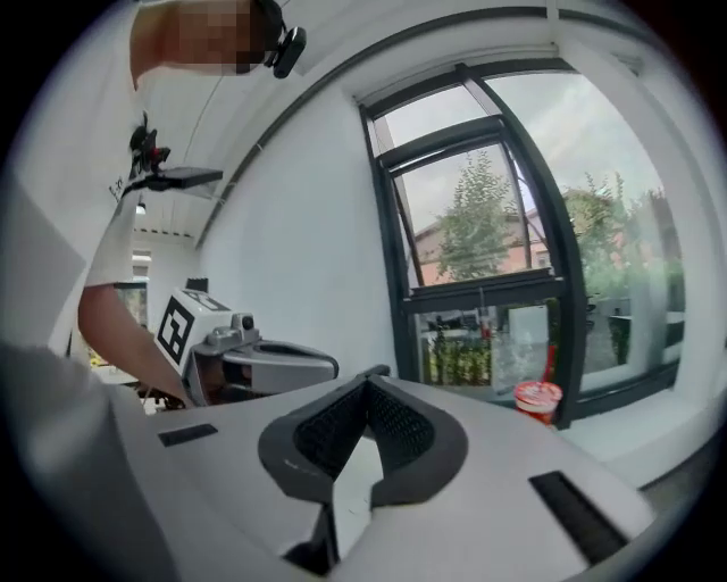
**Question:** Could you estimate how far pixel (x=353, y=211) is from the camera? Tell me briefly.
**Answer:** About 641 millimetres.

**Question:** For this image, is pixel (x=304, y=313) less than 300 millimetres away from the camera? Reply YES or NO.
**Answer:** NO

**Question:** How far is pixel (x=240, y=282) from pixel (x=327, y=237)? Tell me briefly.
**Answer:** Close to 1036 millimetres.

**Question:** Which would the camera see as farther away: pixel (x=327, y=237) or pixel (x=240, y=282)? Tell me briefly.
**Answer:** My answer is pixel (x=240, y=282).

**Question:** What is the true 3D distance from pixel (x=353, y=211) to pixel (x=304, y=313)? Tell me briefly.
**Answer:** roughly 497 millimetres

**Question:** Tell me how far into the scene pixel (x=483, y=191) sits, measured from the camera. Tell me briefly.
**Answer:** About 673 millimetres from the camera.

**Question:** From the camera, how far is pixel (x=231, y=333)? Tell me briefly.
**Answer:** That's 147 millimetres.

